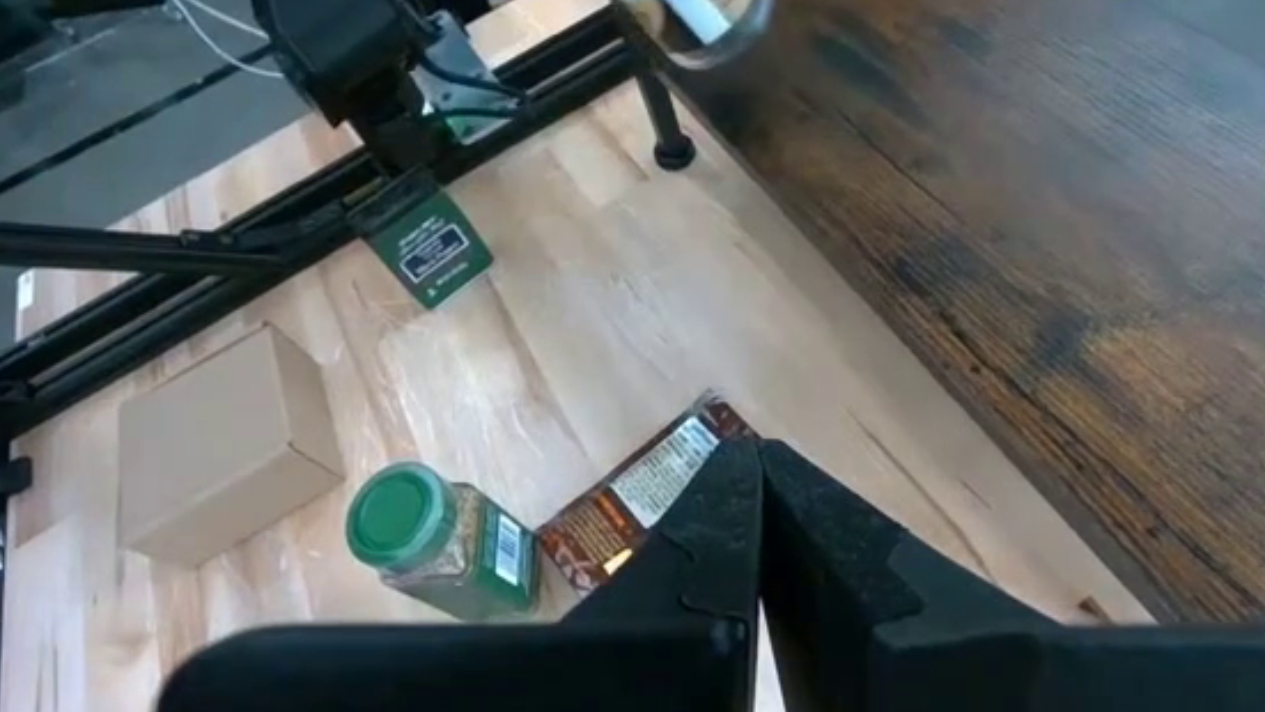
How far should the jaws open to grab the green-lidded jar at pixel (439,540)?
About 5.1 cm.
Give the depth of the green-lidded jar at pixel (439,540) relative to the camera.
About 30.1 cm.
